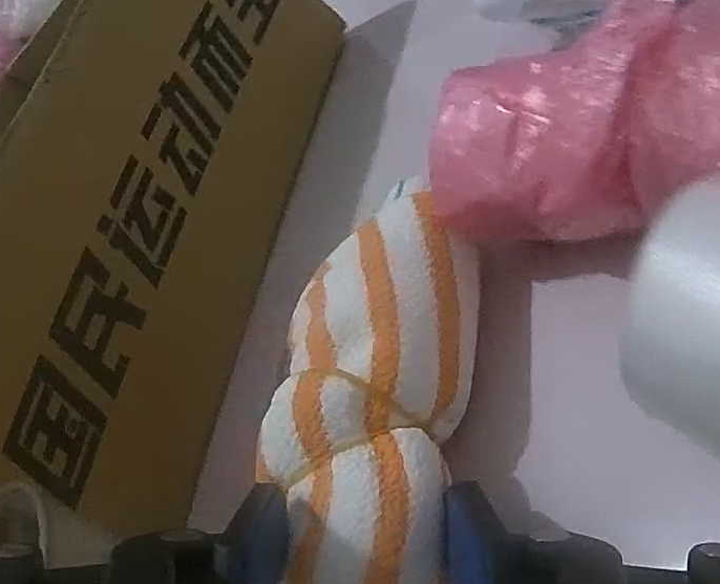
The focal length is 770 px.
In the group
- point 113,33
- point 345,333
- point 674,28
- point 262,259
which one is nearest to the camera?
point 674,28

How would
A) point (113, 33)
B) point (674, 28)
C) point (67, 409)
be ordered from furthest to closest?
point (113, 33) > point (67, 409) > point (674, 28)

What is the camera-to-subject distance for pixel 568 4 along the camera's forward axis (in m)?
0.185

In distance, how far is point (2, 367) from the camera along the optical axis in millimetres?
216

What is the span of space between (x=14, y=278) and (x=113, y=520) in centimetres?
8.3

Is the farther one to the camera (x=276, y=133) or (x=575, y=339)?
(x=276, y=133)

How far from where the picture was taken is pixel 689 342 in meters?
0.111

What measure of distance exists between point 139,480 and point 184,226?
9.0 cm

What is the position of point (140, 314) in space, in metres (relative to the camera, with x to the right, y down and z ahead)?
(-0.073, 0.007, 0.254)

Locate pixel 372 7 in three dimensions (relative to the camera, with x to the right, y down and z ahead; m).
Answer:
(0.006, -0.136, 0.358)

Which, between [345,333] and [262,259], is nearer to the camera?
[345,333]

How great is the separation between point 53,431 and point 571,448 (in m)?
0.153

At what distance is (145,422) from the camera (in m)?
0.250

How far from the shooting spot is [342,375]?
150 millimetres

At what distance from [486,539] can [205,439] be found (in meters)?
0.183

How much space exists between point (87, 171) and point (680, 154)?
0.188 meters

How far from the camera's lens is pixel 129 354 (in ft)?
0.819

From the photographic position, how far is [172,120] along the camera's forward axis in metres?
0.276

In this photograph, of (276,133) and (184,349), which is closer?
(184,349)

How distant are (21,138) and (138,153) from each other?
45mm

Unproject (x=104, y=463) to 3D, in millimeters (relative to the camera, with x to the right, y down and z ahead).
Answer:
(-81, 54, 236)

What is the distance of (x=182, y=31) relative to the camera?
0.283 m

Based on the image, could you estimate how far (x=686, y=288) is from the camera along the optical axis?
0.366ft
